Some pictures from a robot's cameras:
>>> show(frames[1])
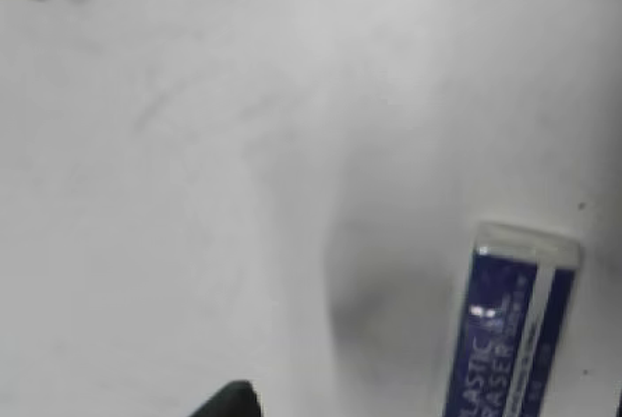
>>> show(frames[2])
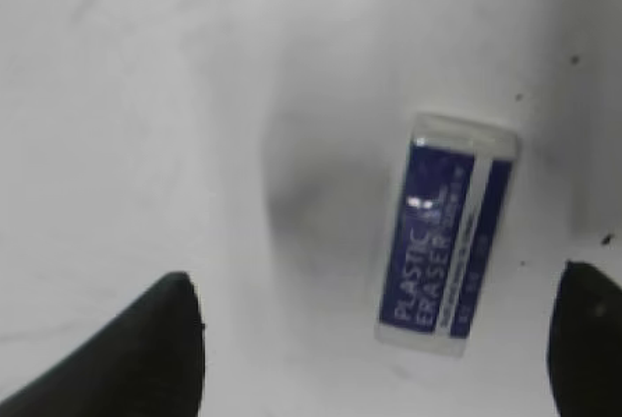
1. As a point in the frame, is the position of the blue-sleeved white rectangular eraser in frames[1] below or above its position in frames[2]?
Below.
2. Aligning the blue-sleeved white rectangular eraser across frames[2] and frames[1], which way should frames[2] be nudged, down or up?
Down.
